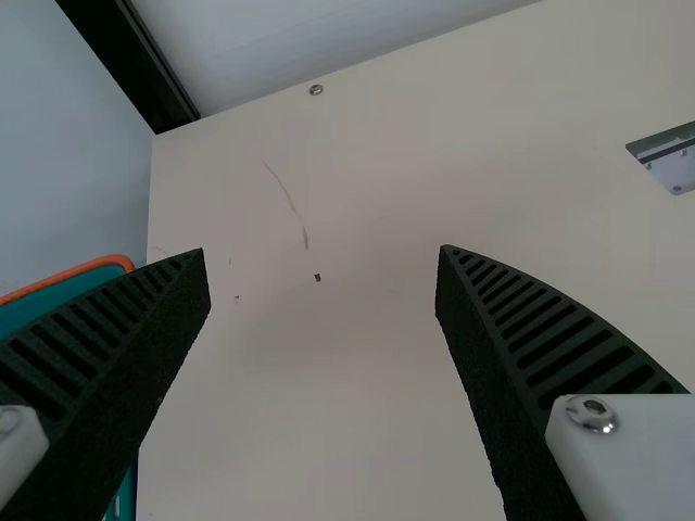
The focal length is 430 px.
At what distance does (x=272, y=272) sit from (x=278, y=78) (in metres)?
0.26

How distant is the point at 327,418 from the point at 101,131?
0.41m

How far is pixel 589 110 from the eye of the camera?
1.053 feet

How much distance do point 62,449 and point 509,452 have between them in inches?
3.14

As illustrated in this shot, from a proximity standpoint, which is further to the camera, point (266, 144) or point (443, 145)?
point (266, 144)

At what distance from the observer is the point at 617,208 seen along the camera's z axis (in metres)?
0.27

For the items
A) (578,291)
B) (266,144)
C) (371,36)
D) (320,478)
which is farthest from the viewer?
(371,36)

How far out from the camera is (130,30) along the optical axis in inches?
13.85

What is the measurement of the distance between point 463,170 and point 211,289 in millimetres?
203

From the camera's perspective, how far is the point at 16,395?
0.07 metres

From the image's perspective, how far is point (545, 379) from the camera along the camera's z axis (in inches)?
3.27

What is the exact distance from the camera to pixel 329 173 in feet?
1.12

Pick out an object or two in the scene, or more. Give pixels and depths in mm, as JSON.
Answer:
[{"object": "teal basket", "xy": [65, 276], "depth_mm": 415}]

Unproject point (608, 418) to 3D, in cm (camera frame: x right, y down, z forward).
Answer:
(4.1, 2.6, 6.6)

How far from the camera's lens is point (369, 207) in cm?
31.3

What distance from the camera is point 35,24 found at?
0.37 metres

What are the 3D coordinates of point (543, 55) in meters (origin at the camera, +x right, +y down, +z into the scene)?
(0.171, -0.173, 0.366)

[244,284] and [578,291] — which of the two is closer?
[578,291]
